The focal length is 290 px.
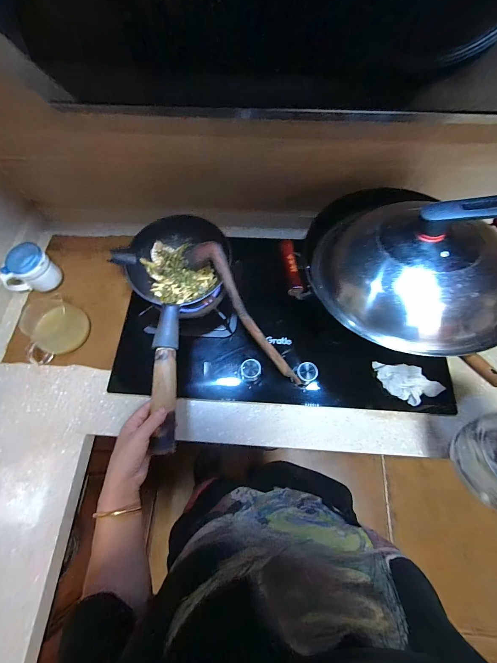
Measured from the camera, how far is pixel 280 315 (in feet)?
2.375

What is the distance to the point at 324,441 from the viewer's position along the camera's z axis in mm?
594

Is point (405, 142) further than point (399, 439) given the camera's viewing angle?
Yes

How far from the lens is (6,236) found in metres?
0.760

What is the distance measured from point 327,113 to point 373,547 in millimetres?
903

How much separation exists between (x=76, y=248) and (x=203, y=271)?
1.386 feet

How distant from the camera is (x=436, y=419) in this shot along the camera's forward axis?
63.0 cm

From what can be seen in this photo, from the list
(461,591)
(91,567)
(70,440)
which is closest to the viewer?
(91,567)

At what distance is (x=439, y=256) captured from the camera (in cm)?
44.7

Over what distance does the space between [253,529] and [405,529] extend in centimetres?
146.1

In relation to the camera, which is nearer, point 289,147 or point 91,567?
point 91,567

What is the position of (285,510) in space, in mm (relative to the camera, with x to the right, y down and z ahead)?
(43, 210, 333)

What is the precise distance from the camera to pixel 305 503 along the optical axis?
36.8 cm

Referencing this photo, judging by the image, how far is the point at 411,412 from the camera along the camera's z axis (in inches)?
23.90

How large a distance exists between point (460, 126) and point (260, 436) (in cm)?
81.8

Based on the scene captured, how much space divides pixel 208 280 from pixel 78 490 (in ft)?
1.691

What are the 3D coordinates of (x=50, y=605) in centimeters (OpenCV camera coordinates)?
(-35.5, 49.2, 51.2)

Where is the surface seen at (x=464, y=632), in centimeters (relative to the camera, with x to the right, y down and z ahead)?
(82.0, 113.9, 107.0)

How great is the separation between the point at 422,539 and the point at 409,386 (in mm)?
1128

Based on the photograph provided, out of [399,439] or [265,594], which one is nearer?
[265,594]

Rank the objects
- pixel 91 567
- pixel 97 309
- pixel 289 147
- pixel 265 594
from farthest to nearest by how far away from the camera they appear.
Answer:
pixel 289 147
pixel 97 309
pixel 91 567
pixel 265 594

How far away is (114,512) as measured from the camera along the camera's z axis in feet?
1.274

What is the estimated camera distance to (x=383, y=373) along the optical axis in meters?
0.627
